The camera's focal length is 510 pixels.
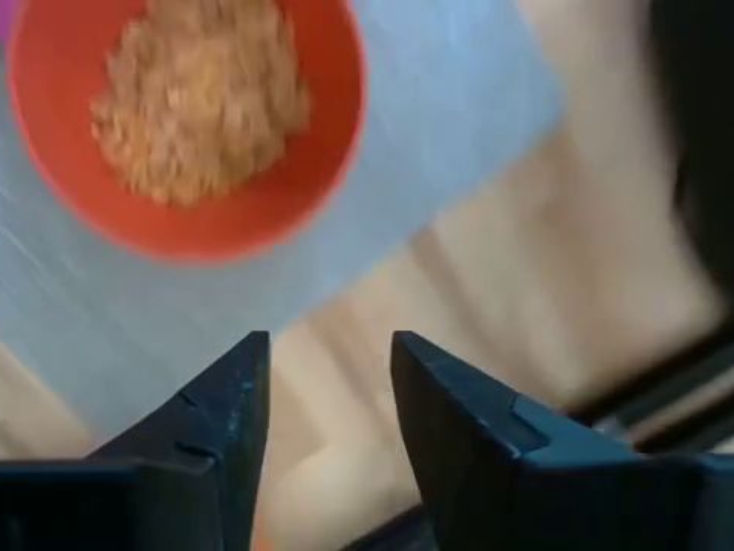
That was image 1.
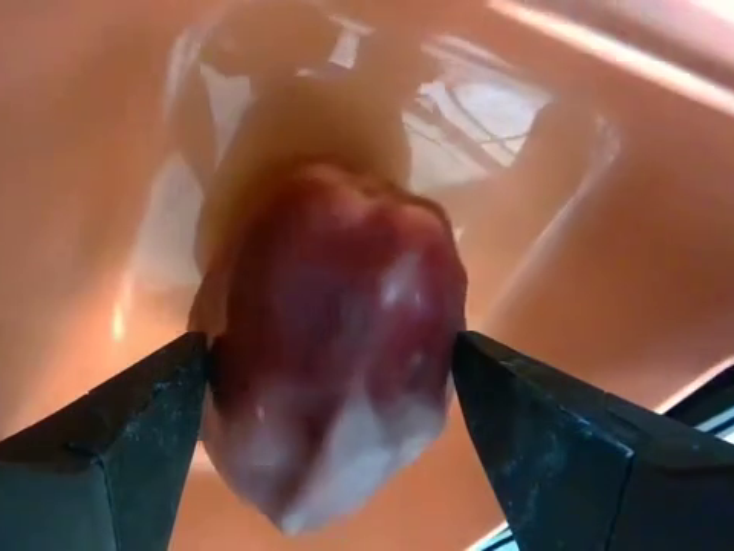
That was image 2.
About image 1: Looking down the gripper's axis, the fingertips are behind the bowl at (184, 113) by 16.8 centimeters.
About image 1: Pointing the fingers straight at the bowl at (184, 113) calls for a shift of 6.7 centimeters left and 4.3 centimeters up.
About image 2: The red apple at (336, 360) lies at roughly 9.7 centimeters from the camera.
